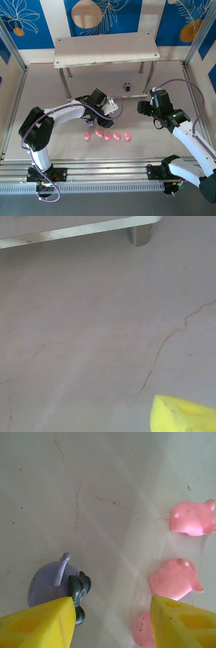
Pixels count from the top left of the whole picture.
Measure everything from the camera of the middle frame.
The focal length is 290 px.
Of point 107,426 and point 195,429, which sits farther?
point 107,426

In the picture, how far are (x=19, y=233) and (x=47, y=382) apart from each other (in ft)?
0.474

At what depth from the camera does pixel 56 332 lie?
28.9 cm

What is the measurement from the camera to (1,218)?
250mm

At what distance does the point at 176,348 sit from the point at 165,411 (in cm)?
19.4

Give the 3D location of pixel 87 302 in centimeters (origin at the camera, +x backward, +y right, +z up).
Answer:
(-29.4, -2.1, 2.2)

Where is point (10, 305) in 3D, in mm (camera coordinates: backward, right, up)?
(-300, -106, 20)

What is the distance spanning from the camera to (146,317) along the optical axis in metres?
0.285

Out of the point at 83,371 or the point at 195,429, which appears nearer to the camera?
the point at 195,429

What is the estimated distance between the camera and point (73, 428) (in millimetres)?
267

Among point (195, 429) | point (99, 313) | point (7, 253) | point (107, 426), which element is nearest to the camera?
point (195, 429)

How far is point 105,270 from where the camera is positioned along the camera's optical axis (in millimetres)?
300

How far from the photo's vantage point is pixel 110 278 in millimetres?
298

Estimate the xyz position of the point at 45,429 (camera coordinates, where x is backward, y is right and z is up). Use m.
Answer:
(-0.268, -0.059, -0.099)

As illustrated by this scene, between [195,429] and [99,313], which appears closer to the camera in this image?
[195,429]

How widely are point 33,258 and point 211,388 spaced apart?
21.9cm

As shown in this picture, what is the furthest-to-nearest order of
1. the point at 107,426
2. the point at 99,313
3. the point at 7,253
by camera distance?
1. the point at 7,253
2. the point at 99,313
3. the point at 107,426

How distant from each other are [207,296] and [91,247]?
12.5 centimetres

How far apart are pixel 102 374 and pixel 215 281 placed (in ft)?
0.452

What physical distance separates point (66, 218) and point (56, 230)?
0.044ft

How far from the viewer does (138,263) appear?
0.299 metres

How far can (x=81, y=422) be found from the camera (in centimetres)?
26.7

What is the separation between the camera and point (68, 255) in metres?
0.308
